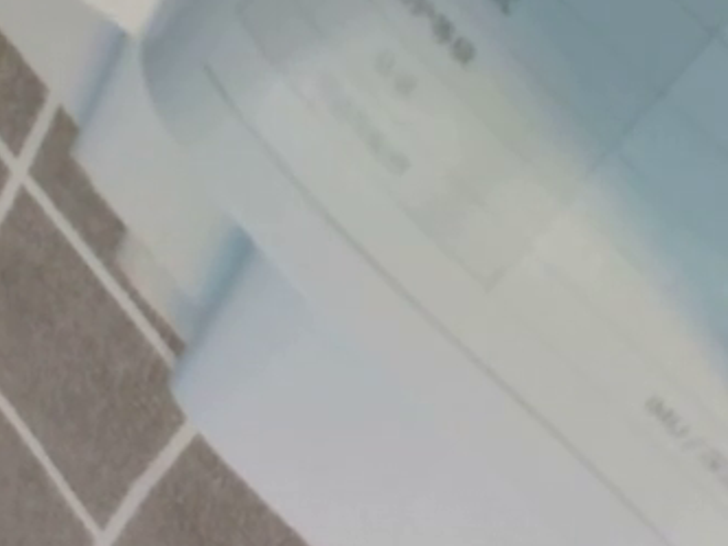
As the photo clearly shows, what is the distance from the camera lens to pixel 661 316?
122 millimetres

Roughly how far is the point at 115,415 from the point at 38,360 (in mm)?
17

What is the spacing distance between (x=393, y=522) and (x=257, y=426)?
0.02m

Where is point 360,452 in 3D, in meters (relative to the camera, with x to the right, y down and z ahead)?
(0.000, 0.022, 0.162)

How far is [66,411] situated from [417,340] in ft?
0.32

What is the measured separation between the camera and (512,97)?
0.12 meters

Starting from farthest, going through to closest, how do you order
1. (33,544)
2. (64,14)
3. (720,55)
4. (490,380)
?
(33,544) → (64,14) → (490,380) → (720,55)

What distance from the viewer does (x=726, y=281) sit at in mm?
117

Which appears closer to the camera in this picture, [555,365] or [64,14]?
[555,365]

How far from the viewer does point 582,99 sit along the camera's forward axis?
4.69 inches

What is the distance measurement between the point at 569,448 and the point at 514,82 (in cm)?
3.7

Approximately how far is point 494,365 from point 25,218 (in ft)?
0.33

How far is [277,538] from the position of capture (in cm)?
19.5

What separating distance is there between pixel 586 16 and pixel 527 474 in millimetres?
48

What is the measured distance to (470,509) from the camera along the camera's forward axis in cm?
15.4

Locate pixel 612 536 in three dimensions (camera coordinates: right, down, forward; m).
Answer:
(0.025, 0.026, 0.133)

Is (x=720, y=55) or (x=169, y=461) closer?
(x=720, y=55)

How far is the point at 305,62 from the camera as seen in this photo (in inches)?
5.33

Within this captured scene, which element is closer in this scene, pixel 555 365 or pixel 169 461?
pixel 555 365

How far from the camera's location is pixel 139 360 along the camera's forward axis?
0.664 feet

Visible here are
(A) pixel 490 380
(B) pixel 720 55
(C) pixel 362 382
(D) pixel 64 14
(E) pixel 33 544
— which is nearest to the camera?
(B) pixel 720 55

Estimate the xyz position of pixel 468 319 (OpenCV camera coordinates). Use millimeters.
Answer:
(11, 5, 133)

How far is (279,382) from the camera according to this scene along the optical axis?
16.7cm
